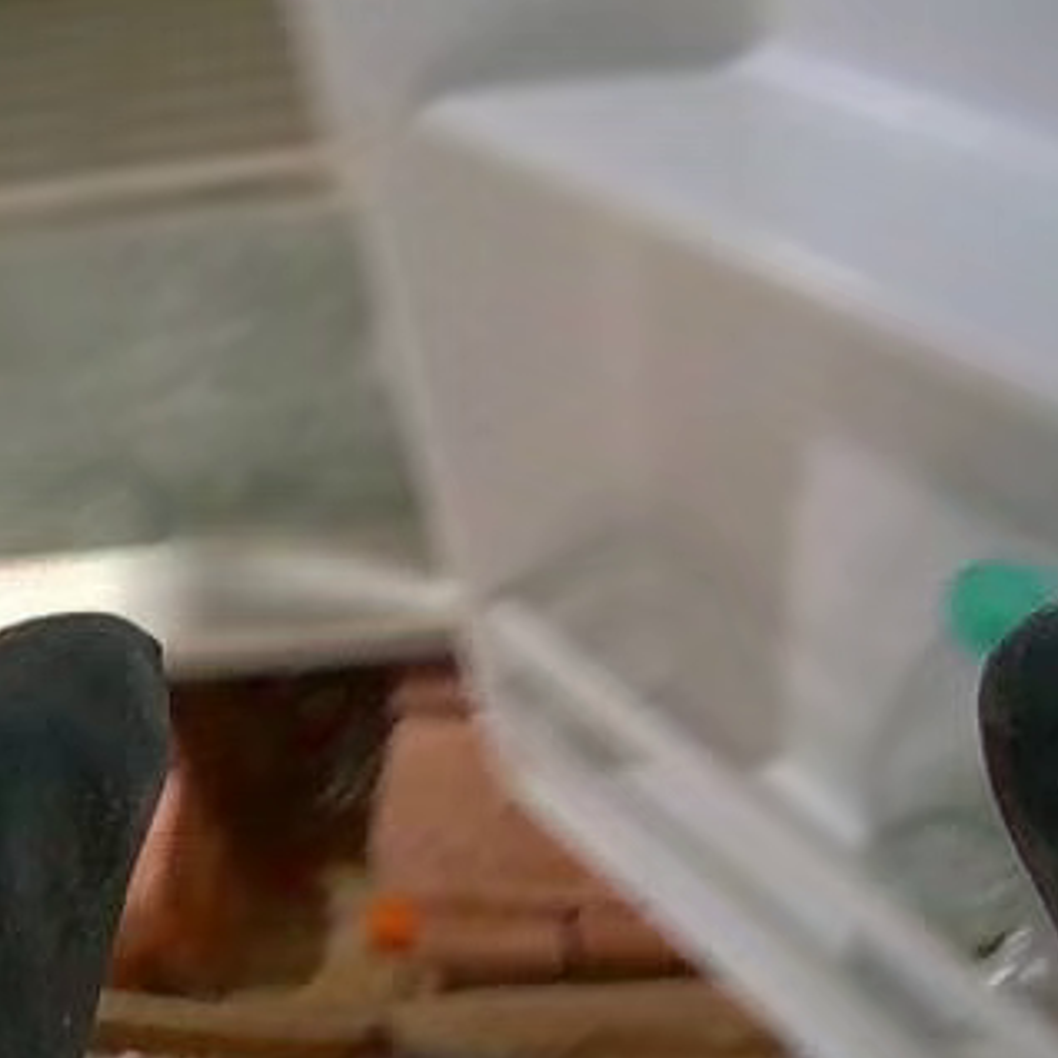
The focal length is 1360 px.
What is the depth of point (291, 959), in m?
0.906
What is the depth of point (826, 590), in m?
0.471
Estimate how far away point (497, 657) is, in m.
0.546
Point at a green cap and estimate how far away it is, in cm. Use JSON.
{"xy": [989, 597], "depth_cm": 36.1}
